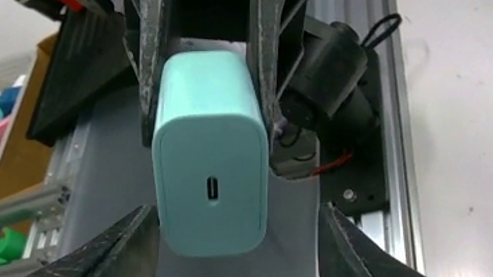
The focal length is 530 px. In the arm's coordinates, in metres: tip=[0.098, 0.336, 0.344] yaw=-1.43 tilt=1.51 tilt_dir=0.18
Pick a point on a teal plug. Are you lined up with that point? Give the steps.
Teal plug: pixel (210, 144)
Spot straight below the gripper: (235, 214)
Error right in the picture ≈ 0.011 m, after correcting for the viewing angle (in raw pixels, the point is left of the landing spot)
Error up in the picture ≈ 0.004 m
Picture right, in the arm's axes = (cos(yaw), sin(yaw)) = (cos(-1.43), sin(-1.43)) = (0.140, -0.990)
Picture up, in the arm's axes = (-sin(yaw), cos(yaw)) = (0.990, 0.140)
Move = error right · picture right + error up · picture up = 0.011 · (0.140, -0.990) + 0.004 · (0.990, 0.140) = (0.005, -0.010) m
Goal = tip + move = (0.098, 0.336) + (0.005, -0.010) = (0.103, 0.326) m
Length of the move = √(0.005² + (-0.010)²) = 0.011 m
Lined up (within 0.02 m)? 0.011 < 0.02, so yes
